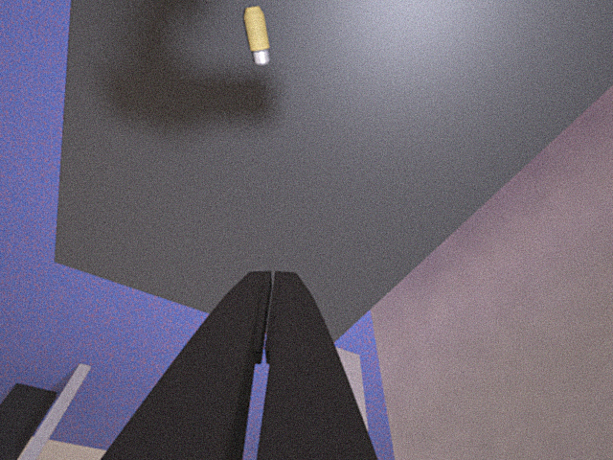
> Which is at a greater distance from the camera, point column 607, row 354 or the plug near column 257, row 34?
The more distant is point column 607, row 354.
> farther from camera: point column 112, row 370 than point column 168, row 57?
yes
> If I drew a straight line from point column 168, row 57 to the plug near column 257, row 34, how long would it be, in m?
Straight line: 0.104m.
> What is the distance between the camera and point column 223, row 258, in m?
Its depth is about 0.510m.
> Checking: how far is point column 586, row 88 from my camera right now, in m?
Somewhere near 0.340m.
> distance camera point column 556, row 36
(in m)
Point column 556, row 36 sits about 0.312m away.
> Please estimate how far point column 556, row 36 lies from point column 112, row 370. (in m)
2.924m or so.
